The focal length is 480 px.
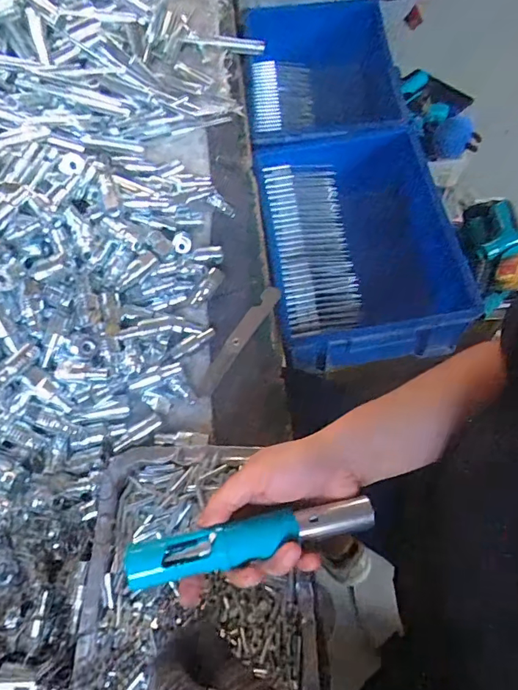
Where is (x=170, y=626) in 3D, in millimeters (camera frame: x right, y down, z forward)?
(-70, 223, 380)

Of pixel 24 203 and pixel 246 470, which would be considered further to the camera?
pixel 24 203

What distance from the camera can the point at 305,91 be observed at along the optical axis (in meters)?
1.08

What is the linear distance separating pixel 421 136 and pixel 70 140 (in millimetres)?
698

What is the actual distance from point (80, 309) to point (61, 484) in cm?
16.3

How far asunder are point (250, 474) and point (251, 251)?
0.955ft

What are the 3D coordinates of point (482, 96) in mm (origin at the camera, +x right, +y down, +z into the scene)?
(528, -587, 1134)

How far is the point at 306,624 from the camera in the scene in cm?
37.5

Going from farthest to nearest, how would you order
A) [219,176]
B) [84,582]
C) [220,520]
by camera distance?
[219,176] → [84,582] → [220,520]

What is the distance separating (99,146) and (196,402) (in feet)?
1.16

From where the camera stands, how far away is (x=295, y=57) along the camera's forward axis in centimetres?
105.2

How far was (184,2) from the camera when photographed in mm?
738

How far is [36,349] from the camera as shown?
451 millimetres

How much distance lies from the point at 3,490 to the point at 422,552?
0.51 meters

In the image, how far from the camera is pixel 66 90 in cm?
59.3

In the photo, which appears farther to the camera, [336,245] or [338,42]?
[338,42]

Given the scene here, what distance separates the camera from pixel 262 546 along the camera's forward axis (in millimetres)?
335

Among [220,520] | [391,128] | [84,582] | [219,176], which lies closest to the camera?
[220,520]

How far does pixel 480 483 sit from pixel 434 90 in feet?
2.67

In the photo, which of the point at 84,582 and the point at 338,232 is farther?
the point at 338,232

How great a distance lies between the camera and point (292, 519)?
34.5 centimetres

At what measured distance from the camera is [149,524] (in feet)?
1.34

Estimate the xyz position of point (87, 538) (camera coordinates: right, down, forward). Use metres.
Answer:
(-0.146, 0.166, 0.410)
